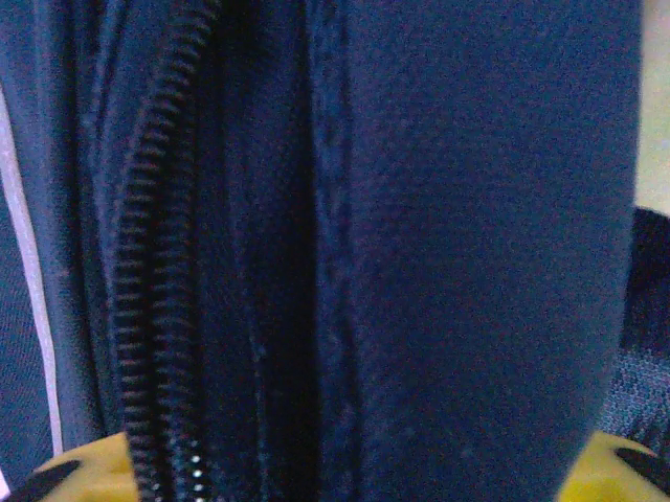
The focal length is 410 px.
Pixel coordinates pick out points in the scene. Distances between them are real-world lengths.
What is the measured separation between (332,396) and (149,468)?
0.032 m

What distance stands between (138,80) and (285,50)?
2.4 centimetres

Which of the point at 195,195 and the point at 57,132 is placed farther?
the point at 57,132

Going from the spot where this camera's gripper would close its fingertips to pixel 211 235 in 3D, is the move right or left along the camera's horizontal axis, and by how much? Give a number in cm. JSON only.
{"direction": "left", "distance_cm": 2.3}

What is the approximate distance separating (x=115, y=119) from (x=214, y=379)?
0.046m

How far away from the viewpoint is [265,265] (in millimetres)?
68

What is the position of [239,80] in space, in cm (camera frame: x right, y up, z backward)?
(-1.6, 2.8, -6.6)

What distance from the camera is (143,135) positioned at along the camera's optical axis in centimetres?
6.5

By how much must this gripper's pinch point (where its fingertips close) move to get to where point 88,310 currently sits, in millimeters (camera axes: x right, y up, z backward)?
(-66, 21, -12)

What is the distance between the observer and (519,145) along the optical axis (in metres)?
0.058

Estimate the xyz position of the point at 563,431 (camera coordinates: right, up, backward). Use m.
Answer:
(0.034, -0.027, -0.061)

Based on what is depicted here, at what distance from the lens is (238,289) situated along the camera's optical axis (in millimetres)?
70

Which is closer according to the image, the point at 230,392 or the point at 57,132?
the point at 230,392

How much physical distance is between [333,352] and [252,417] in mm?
20

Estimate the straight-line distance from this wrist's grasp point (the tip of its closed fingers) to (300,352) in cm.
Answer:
3.2

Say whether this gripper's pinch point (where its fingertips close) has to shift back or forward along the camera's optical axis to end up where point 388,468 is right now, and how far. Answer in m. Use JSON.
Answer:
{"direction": "back", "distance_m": 0.034}

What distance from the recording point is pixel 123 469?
6.2cm

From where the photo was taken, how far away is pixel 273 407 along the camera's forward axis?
69 mm

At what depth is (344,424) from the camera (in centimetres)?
6.2

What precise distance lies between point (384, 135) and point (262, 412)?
4.9 cm

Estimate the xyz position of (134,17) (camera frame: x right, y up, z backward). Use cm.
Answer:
(-3.2, 3.7, -6.3)

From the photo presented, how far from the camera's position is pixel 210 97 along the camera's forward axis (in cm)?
6.6

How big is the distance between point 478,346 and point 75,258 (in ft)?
0.317

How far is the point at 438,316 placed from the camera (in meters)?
0.057

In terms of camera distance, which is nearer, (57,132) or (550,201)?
(550,201)
